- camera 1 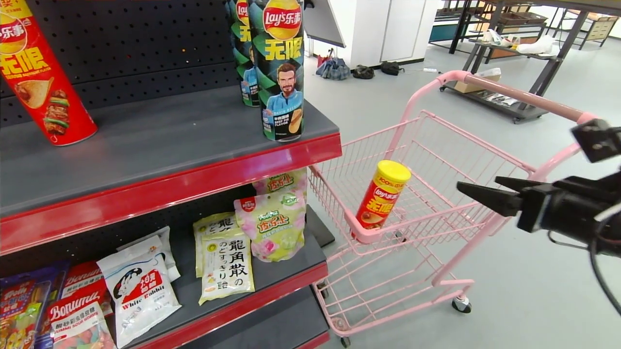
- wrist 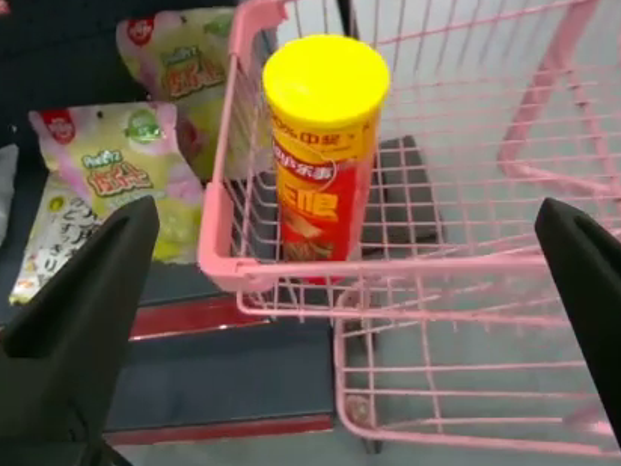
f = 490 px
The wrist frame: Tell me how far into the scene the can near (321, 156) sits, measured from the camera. 282 mm
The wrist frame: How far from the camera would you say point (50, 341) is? 81 mm
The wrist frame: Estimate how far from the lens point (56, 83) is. 662 mm
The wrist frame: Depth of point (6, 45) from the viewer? 611 mm
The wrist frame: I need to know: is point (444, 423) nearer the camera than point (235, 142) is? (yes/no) no
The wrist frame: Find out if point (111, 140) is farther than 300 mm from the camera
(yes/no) yes
